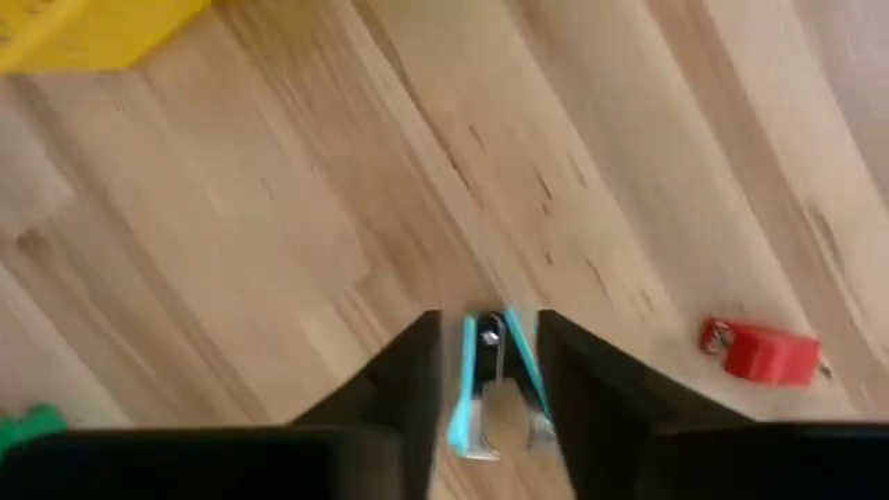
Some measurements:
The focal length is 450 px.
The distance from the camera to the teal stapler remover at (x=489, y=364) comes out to 6.9 in.
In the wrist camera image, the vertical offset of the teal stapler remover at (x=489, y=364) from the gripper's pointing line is 1.8 in down.
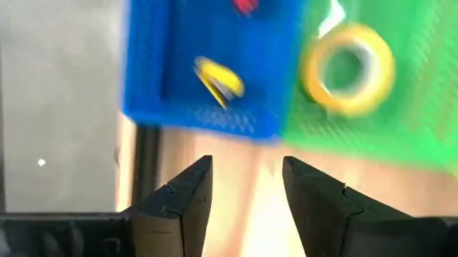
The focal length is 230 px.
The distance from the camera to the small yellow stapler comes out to 7.5 in.
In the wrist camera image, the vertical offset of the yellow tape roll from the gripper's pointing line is 1.6 in up.
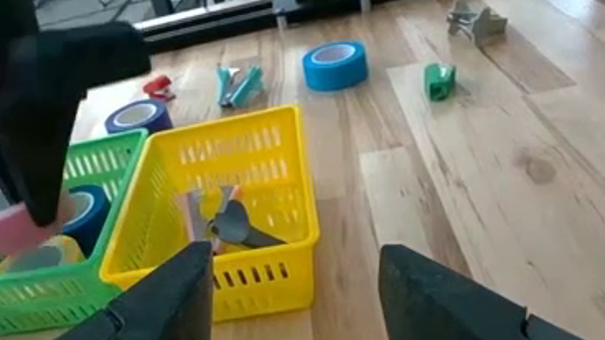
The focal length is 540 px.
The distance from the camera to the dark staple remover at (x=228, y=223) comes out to 12.2 in.
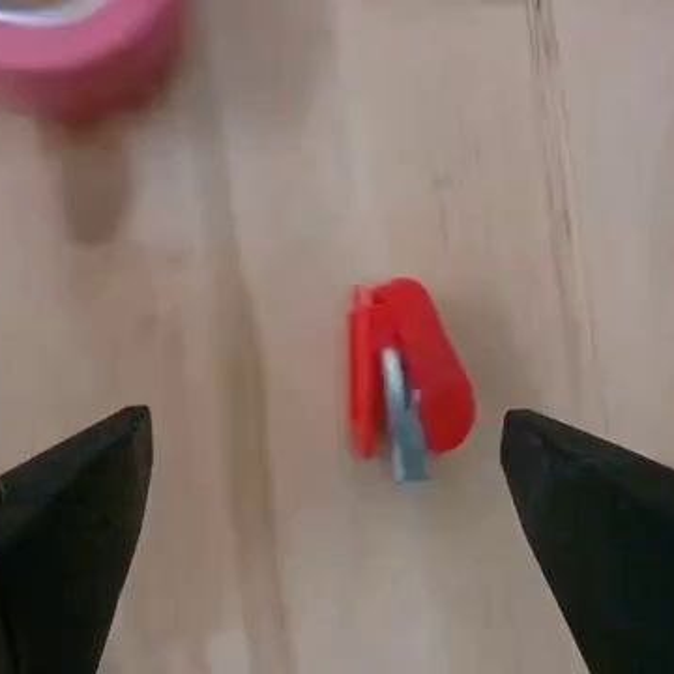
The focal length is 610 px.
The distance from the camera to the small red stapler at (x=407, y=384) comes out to 5.0 in.
